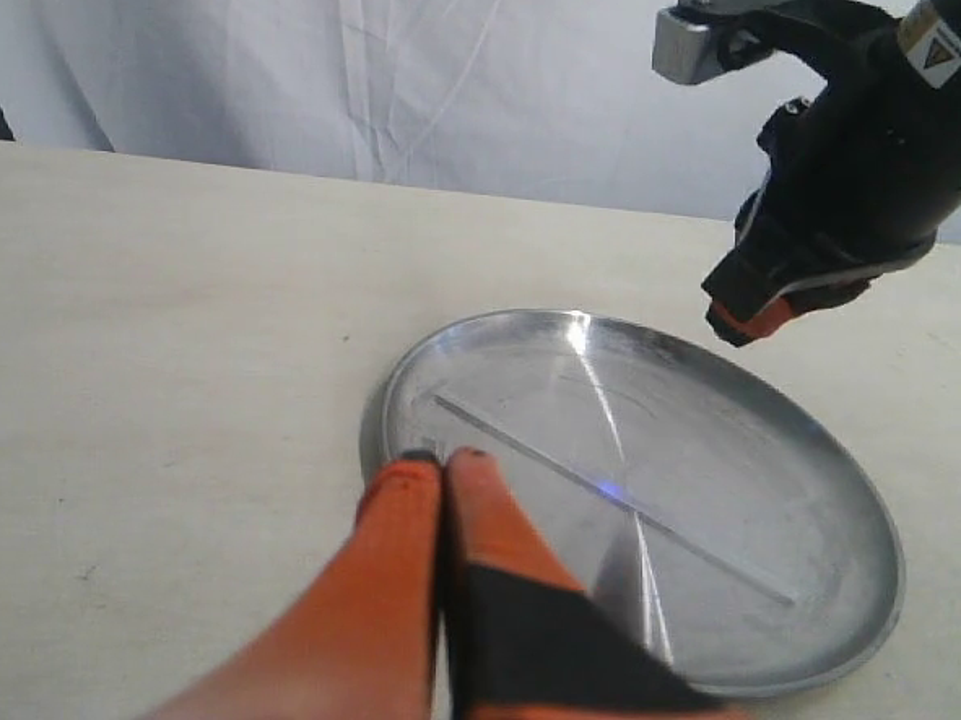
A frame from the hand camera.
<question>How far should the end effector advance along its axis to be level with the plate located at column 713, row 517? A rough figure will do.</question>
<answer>235 millimetres</answer>
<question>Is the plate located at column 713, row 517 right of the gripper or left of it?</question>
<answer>right</answer>
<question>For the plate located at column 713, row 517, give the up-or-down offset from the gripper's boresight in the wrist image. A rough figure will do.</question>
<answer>down 173 millimetres</answer>
